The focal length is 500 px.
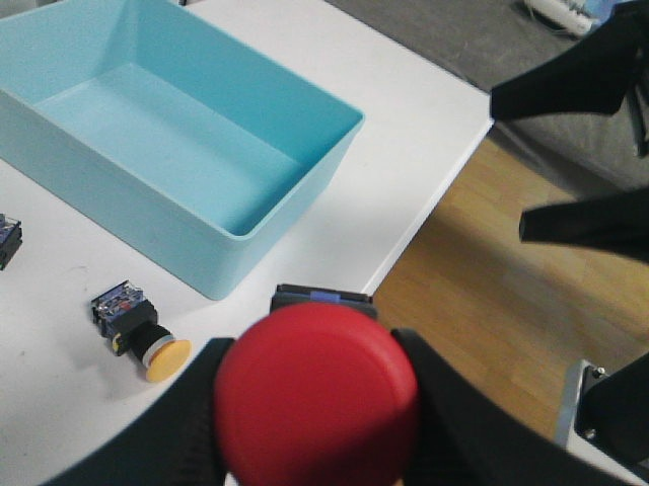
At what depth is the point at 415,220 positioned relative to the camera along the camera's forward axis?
0.59 meters

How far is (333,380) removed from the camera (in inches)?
3.24

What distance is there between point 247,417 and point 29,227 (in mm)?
427

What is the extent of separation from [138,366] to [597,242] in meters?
0.33

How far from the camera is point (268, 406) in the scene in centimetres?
8.1

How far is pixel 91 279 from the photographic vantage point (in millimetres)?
418

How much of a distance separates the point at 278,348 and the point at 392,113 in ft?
2.22

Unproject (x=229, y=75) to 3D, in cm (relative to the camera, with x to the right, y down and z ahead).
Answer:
(-11.3, -17.2, 59.0)

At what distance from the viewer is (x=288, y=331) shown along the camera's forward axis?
0.274ft

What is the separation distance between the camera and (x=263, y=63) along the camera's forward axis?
56.2 centimetres

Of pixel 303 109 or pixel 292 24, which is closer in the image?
pixel 303 109

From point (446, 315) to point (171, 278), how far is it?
51.35 inches

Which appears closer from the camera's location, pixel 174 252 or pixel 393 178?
pixel 174 252

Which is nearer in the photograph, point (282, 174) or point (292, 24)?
point (282, 174)

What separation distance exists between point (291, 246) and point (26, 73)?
304 millimetres

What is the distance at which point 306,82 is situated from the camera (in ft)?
1.79

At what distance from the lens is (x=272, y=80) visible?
56.6 centimetres

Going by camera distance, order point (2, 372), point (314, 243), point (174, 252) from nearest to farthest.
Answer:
1. point (2, 372)
2. point (174, 252)
3. point (314, 243)

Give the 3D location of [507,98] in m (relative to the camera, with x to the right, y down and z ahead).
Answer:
(0.097, -0.065, 0.267)

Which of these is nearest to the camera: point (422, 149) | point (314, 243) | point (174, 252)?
point (174, 252)

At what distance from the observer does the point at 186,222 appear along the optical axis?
1.248 feet

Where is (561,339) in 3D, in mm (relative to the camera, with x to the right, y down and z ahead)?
(797, 401, 1692)

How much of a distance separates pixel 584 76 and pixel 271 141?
0.40 metres
